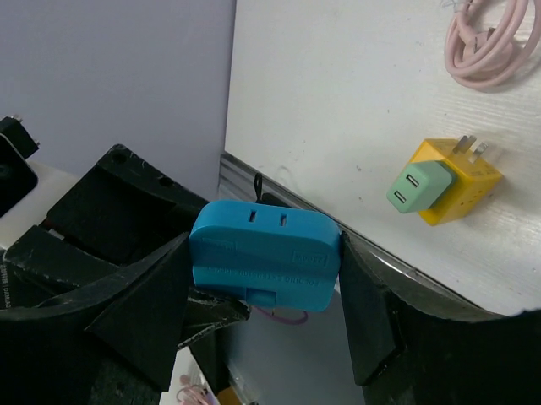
Does the spot at x=372, y=229 appear closer to the camera than the spot at x=95, y=356 in this picture?
Answer:
no
How much farther off is the spot at x=78, y=116 than the spot at x=390, y=143, in mm? No need to be exact. Digits only.
Answer:
186
How far into the scene is the spot at x=232, y=123, counting from the camera, in mm? No need to be exact. Digits only.
Answer:
716
Quick one: how much further out is the spot at x=427, y=255 than the spot at x=161, y=183, in mm? No need to be exact. Digits only.
Answer:
170
